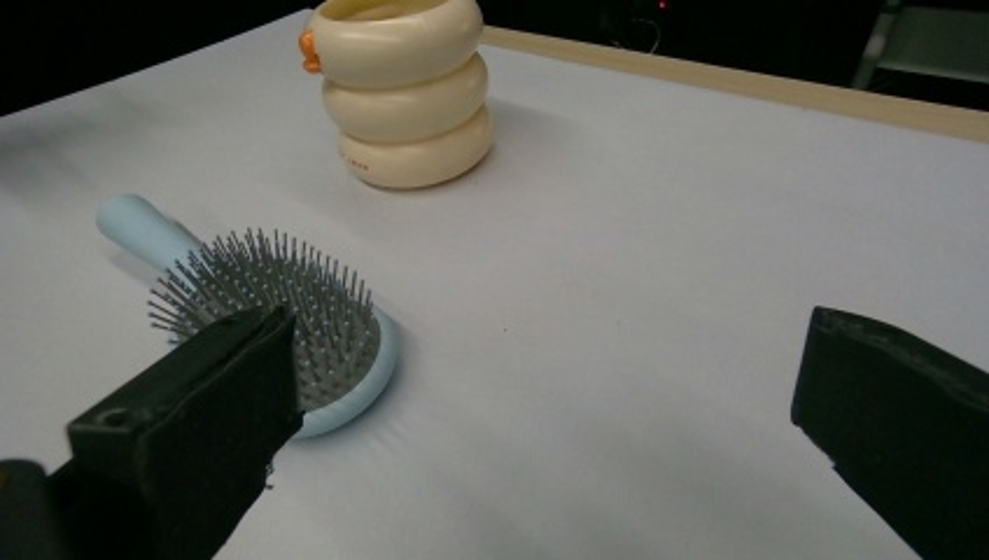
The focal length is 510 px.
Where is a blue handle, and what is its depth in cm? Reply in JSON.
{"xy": [136, 227], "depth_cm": 27.7}
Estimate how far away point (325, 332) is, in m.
0.20
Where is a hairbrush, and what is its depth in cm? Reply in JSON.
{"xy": [255, 269], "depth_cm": 22.7}
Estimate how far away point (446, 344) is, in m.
0.23
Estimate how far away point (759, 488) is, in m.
0.17
